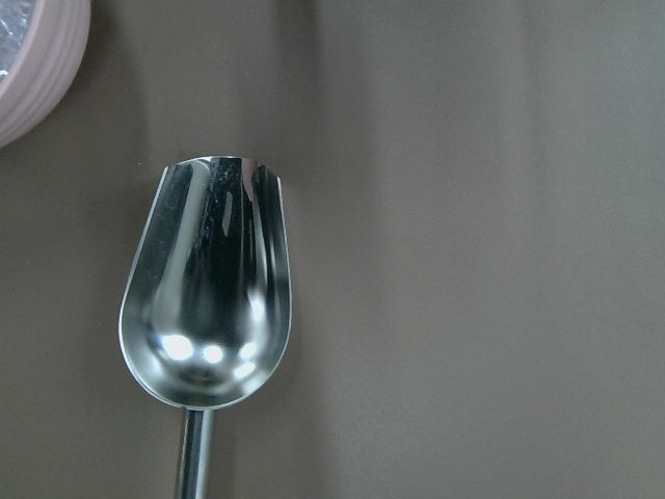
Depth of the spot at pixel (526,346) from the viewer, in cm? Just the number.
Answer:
30.0
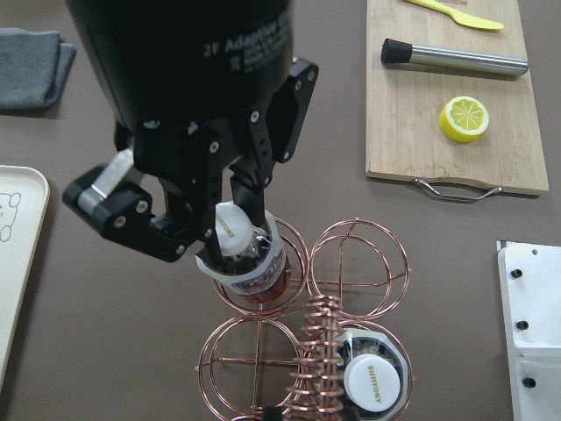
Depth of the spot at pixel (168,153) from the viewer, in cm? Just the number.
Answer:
19.1
